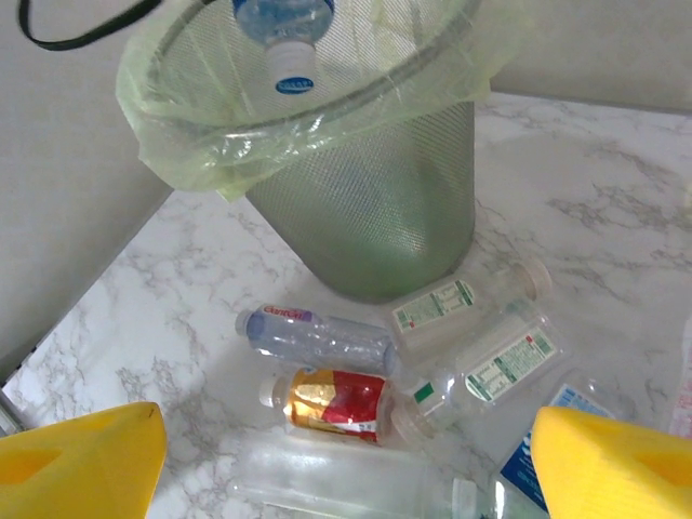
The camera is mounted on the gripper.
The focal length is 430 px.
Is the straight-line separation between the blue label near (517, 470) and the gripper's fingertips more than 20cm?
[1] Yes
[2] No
[1]
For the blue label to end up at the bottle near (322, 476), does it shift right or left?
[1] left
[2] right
[1]
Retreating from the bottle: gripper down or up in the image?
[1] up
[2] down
[1]
